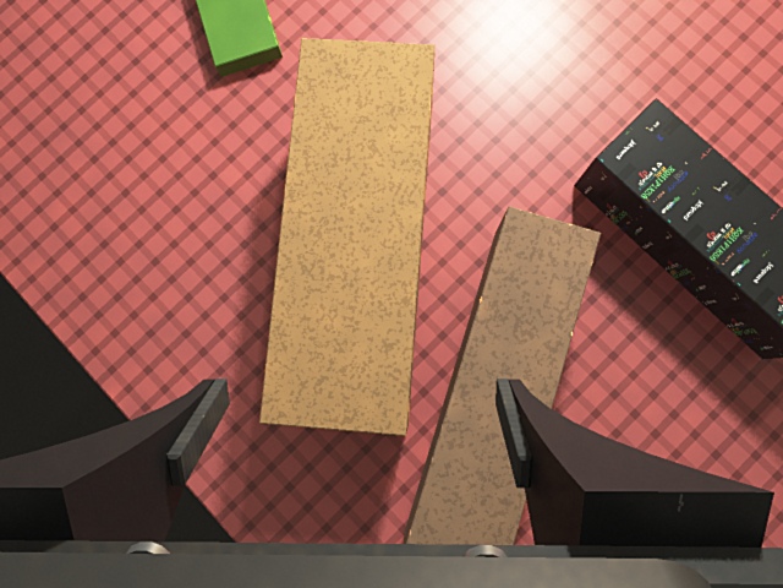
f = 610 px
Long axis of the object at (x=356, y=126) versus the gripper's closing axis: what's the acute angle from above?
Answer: 85°
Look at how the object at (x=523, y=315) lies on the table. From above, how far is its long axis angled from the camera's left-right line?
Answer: 72°
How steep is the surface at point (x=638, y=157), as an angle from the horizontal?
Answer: 0°
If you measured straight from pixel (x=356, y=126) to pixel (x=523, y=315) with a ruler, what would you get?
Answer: 166 millimetres
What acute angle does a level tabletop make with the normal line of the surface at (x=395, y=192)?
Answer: 90°
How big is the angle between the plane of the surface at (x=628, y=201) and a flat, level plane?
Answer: 90°
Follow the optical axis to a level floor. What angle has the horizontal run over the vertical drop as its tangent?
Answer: 9°
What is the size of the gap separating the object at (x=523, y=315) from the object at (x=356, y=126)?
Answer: 20 millimetres
